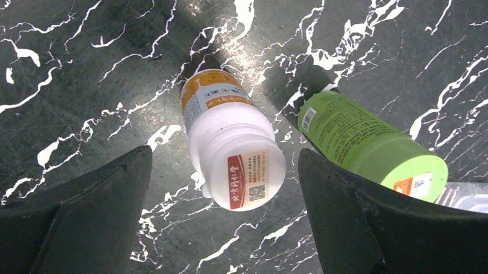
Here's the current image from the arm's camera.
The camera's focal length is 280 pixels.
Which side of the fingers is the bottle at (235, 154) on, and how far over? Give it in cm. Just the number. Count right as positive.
+0.6
